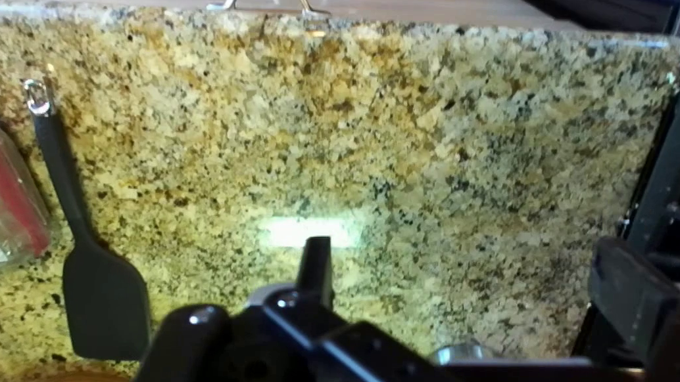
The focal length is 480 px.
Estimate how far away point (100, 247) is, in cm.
52.3
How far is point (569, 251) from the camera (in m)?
0.542
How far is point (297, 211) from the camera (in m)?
0.511
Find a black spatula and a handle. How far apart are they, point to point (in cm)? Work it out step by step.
Black spatula: pixel (106, 300), depth ≈ 55.8 cm
Handle: pixel (50, 134), depth ≈ 44.8 cm
Offset in the image plane ≈ 17.5 cm
Depth offset = 55.8 - 44.8 = 11.0 cm
Distance = √(offset in the image plane² + depth offset²) = √(17.5² + 11.0²) = 20.7 cm
